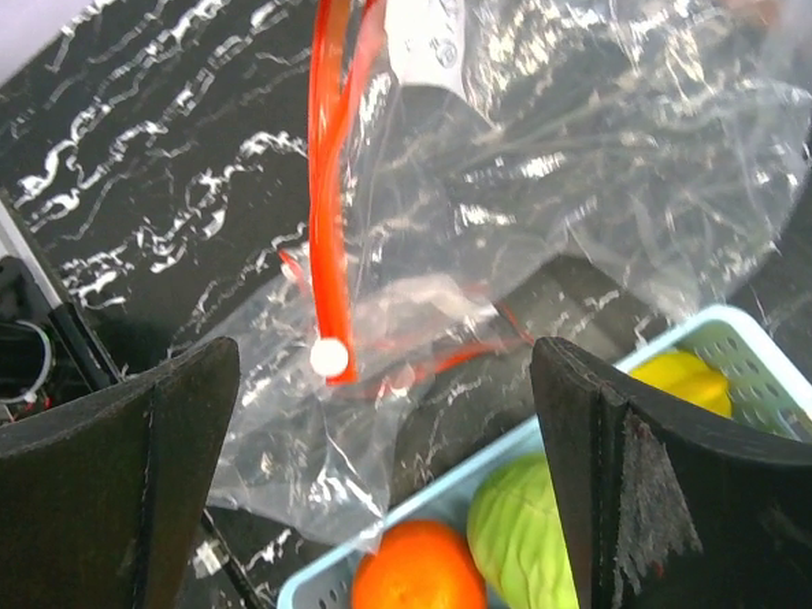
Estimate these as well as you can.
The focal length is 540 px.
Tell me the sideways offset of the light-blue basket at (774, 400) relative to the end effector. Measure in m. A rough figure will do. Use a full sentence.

In the left-right direction, the light-blue basket at (774, 400) is displaced from the claw by 0.20 m right.

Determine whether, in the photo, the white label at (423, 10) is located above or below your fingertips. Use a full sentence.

In the photo, the white label at (423, 10) is above the fingertips.

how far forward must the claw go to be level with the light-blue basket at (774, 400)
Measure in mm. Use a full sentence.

Measured along the approach axis, the fingertips are short of the light-blue basket at (774, 400) by 45 mm.

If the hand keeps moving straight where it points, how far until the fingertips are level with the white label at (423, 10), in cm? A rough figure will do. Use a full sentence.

The remaining forward travel before the fingers are even with the white label at (423, 10) is 13 cm.

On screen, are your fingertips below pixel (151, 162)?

Yes.

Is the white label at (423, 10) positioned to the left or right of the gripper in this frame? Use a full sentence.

The lateral correction needed for the white label at (423, 10) is to the right.

